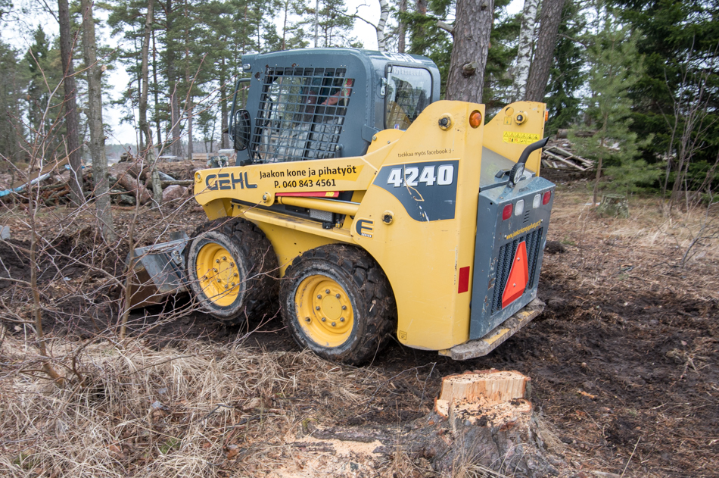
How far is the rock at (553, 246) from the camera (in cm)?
683.2
